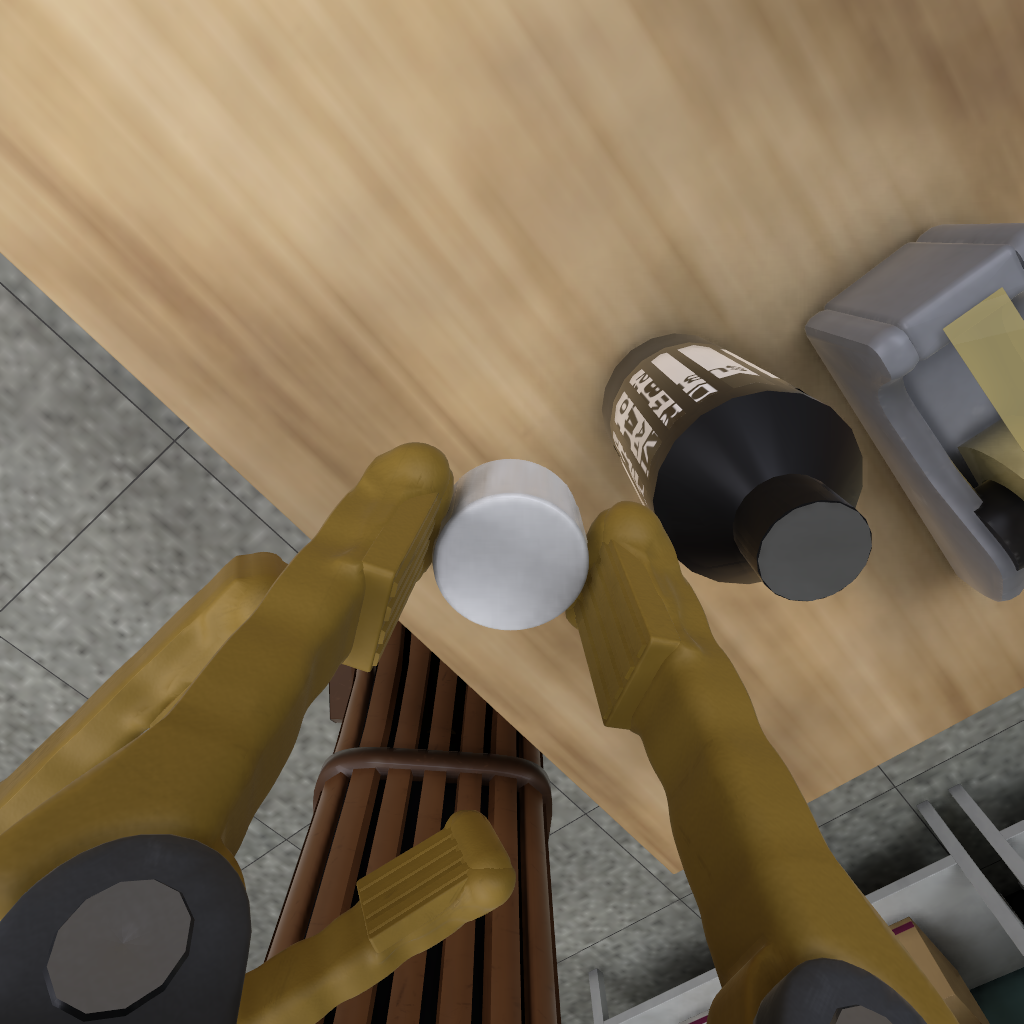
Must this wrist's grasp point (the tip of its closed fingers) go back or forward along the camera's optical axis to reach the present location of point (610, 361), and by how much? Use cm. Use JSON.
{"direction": "forward", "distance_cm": 11.8}

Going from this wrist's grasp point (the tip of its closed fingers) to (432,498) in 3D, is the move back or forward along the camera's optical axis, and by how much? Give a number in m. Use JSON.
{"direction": "back", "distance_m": 0.019}

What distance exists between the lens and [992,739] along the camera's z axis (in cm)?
141.4

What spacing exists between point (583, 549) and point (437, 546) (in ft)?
0.09

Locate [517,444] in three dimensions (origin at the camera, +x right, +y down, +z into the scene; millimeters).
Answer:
(2, -29, 268)

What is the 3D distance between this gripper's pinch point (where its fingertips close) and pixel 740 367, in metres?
0.10

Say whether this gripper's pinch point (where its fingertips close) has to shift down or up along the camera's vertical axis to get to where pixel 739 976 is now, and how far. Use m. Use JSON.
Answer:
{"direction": "down", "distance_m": 0.045}

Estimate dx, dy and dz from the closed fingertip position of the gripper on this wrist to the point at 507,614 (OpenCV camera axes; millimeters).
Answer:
(-1, 16, -6)

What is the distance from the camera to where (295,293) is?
24.2 centimetres

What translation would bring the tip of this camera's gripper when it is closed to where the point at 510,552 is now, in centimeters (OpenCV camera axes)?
(0.0, 0.3, -1.2)

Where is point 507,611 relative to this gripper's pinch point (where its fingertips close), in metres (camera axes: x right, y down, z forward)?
(-0.001, 0.016, -0.007)

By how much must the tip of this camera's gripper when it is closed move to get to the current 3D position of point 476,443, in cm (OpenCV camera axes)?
(-1.5, -3.4, 13.2)

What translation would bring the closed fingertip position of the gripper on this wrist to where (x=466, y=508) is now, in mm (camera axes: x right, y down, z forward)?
(-9, -5, -16)

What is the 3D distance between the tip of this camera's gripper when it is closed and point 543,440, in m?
0.14

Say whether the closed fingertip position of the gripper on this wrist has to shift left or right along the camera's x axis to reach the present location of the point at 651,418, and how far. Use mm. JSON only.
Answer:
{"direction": "right", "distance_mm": 41}

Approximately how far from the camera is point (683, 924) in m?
1.66

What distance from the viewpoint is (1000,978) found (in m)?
1.53

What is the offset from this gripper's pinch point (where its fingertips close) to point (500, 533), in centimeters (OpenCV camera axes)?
(-0.2, -0.1, -1.4)

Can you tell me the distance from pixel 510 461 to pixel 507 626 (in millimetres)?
35

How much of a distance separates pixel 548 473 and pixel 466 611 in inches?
1.33
